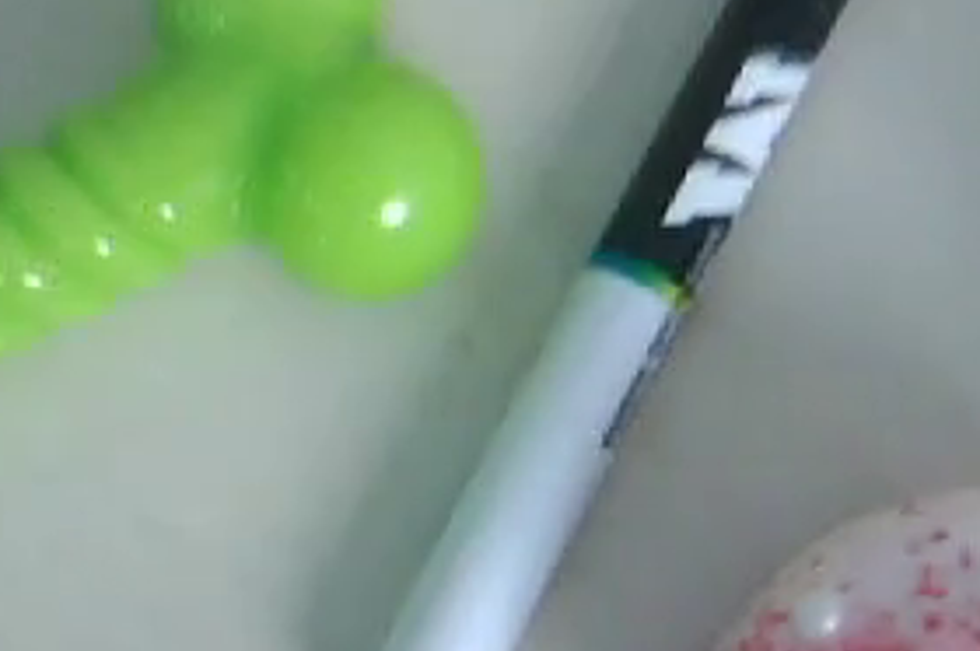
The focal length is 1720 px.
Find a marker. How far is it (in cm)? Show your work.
Position in the image: (474, 600)
Endpoints: (598, 249), (691, 297)
Size in pixels = √((691 - 598)² + (297 - 249)²) = 105 px
Actual size ≈ 1.4 cm
Depth = focal length × actual size / size in pixels = 1720 × 1.4 / 105 = 22.9 cm
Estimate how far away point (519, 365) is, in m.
0.24
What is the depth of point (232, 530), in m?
0.24
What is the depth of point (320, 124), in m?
0.21
